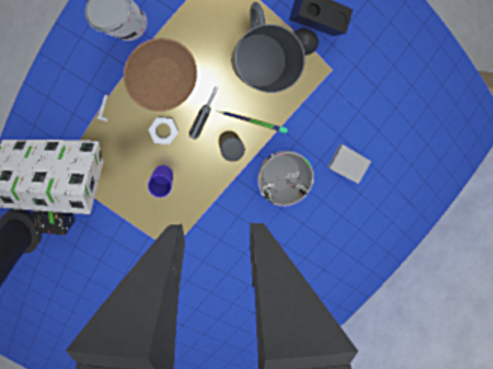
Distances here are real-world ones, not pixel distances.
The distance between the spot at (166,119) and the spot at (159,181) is 4.2 inches.
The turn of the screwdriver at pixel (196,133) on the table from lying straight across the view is 63 degrees.
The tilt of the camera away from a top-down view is 22 degrees.
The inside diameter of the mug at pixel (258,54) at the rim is 3.4 inches.
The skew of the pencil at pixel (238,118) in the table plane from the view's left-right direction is 17 degrees.
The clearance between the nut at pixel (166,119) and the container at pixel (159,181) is 1.5 inches.
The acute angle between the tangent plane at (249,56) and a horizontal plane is 0 degrees.
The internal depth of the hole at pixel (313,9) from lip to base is 0.5 inches.
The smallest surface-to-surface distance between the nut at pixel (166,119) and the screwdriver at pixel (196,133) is 0.6 inches.
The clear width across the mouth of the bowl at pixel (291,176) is 3.3 inches.
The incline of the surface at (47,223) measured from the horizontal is 0 degrees.
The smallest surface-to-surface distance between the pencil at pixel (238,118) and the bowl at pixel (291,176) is 1.1 inches.
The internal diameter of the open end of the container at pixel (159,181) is 1.3 inches.
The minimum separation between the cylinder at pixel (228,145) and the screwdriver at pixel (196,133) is 1.1 inches.
